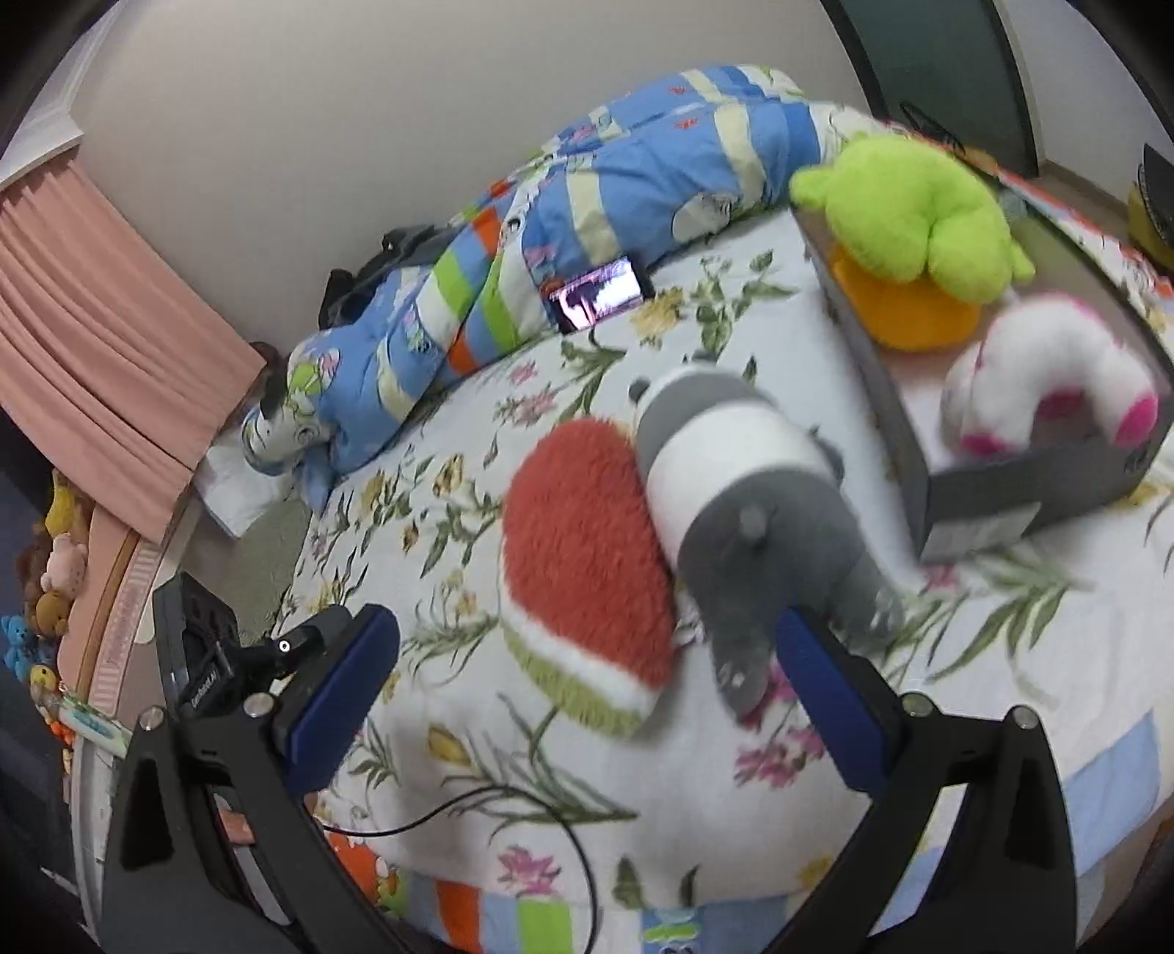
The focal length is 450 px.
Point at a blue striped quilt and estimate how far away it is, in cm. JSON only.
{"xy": [588, 199], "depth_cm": 55.9}
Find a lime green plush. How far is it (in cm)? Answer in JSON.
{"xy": [918, 213], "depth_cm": 14.4}
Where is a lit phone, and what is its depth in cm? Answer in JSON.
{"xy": [599, 294], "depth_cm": 62.4}
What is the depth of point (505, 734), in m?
0.331
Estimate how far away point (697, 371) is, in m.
0.321
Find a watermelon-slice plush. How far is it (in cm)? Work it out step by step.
Pixel: (588, 558)
Opposite edges: (501, 577), (670, 577)
Apparent size = 670 − 501 = 169 px
Real size ≈ 10.8 cm
Distance from the camera = focal length × real size ÷ apparent size = 450 × 10.8 ÷ 169 = 28.8 cm
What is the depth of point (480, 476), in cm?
57.8
